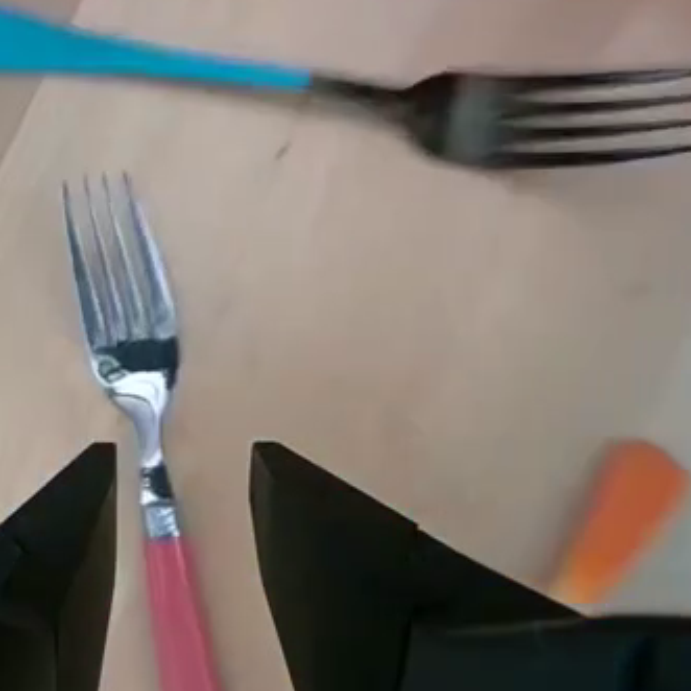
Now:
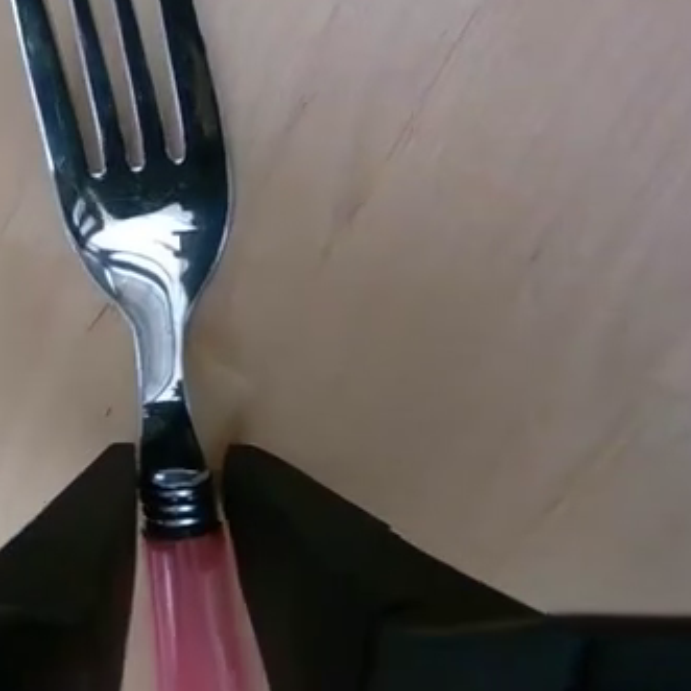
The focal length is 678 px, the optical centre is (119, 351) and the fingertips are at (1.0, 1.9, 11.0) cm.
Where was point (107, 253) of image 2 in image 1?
[117, 388]
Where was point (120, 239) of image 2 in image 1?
[130, 380]
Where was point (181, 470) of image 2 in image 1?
[160, 499]
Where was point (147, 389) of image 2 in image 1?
[142, 460]
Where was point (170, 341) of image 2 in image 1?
[154, 430]
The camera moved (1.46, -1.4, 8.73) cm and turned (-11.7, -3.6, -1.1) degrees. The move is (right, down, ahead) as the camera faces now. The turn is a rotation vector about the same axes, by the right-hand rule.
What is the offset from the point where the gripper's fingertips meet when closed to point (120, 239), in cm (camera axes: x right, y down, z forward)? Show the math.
In image 1: (130, 380)
Lens distortion: small
With the camera's turn undone = (130, 380) rotated by (11.7, 3.6, 1.1) degrees = (174, 241)
Shift in x = 174 - 120 = 54 px
Pixels from centre = 174 - 119 = 55 px
Depth = (focal length * move right - pixels from centre * move ahead) / shift = (678 * 1.46 - 55 * 8.73) / 54 = (989.88 - 480.15) / 54 = 509.73 / 54 = 9.4 cm
Right of the camera = (x - centre x) * depth / focal length = (120 - 119) * 9.4 / 678 = 0.0 cm
Down from the camera = (y - centre y) * depth / focal length = (239 - 351) * 9.4 / 678 = -1.6 cm
Offset = (right, down, depth) - fingertips = (0.0, -1.6, 9.4) - (1.0, 1.9, 11.0) = (-1.0, -3.5, -1.6) cm
Would the fingertips close on that exact spot? no
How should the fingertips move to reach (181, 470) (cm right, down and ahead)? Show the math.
In image 1: (160, 499)
Lens distortion: small
With the camera's turn undone = (160, 499) rotated by (11.7, 3.6, 1.1) degrees = (200, 360)
Shift in y = 360 - 470 = -110 px
Pixels from centre = 360 - 351 = 9 px
Depth = (focal length * move down - pixels from centre * move ahead) / shift = (678 * (-1.4) - 9 * 8.73) / (-110) = (-949.2 - 78.57) / (-110) = -1027.77 / (-110) = 9.3 cm
Right of the camera = (x - centre x) * depth / focal length = (181 - 119) * 9.3 / 678 = 0.9 cm
Down from the camera = (y - centre y) * depth / focal length = (470 - 351) * 9.3 / 678 = 1.6 cm
Offset = (right, down, depth) - fingertips = (0.9, 1.6, 9.3) - (1.0, 1.9, 11.0) = (-0.1, -0.3, -1.7) cm
Would the fingertips close on that exact spot? yes
